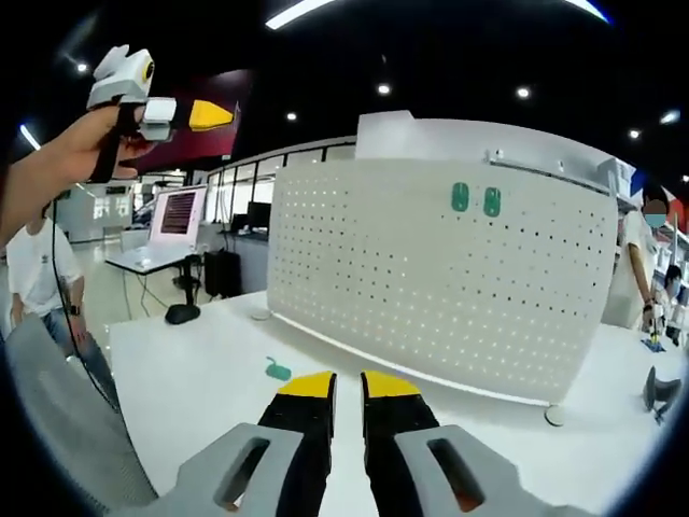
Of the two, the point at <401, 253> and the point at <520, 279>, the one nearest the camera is the point at <520, 279>.
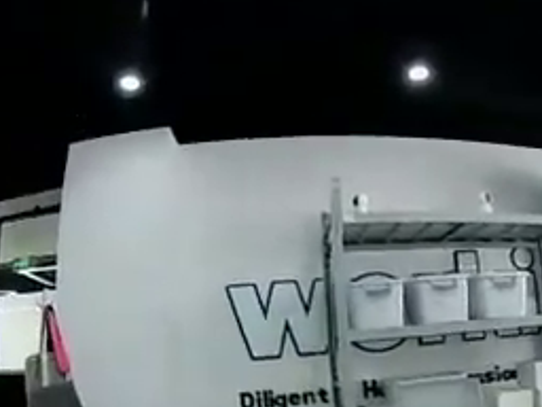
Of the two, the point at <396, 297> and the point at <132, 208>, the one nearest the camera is the point at <396, 297>.
